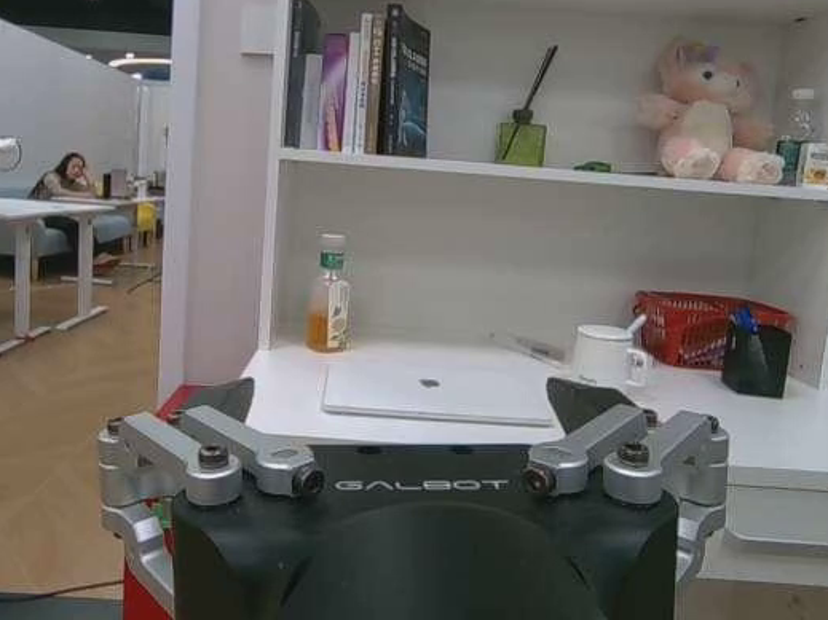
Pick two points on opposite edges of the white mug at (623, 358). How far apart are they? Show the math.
Actual size ≈ 11.3 cm
Opposite edges: (573, 351), (652, 362)
Size in the image = √((652 - 573)² + (362 - 351)²) = 80 px
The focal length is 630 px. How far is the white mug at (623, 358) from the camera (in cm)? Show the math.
Distance from the camera = focal length × actual size / size in the image = 630 × 11.3 / 80 = 89.0 cm
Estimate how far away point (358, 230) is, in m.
1.273
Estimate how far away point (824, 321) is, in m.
1.073
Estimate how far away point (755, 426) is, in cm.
88.1
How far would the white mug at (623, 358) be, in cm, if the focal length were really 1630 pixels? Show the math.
Distance from the camera = focal length × actual size / size in the image = 1630 × 11.3 / 80 = 230.2 cm
